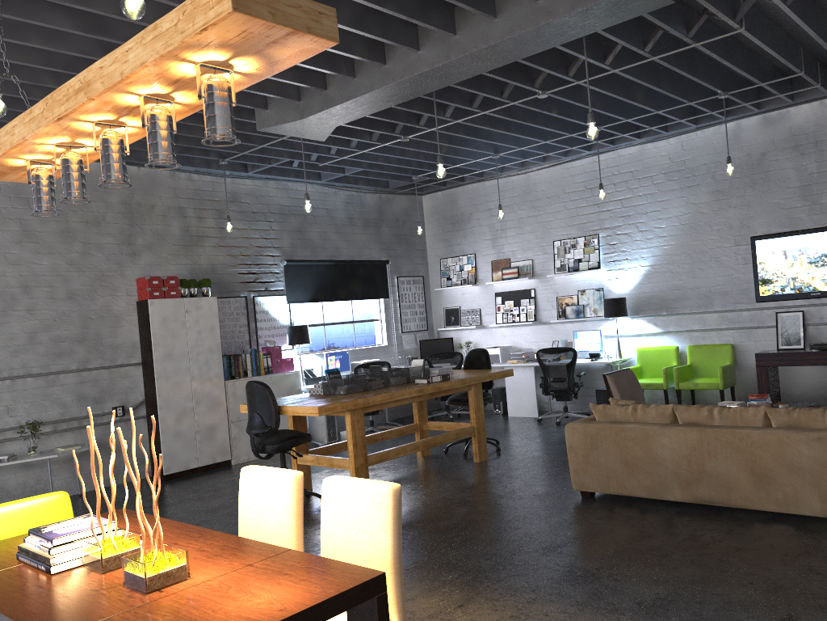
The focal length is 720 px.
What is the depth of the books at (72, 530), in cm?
276.2
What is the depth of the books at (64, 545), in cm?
276.2
